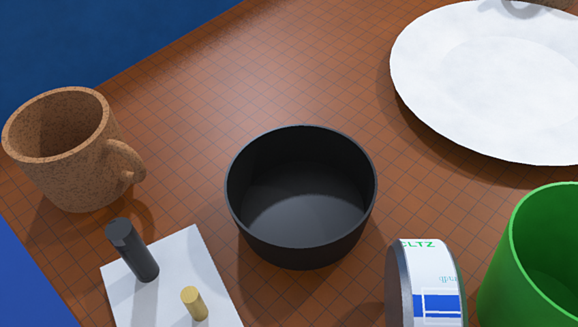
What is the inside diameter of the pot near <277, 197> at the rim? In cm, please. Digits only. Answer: 11
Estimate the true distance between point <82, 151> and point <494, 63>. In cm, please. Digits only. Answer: 41
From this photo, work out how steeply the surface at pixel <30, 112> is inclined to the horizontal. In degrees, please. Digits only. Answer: 90
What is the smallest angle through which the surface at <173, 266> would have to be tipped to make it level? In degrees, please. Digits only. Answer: 0
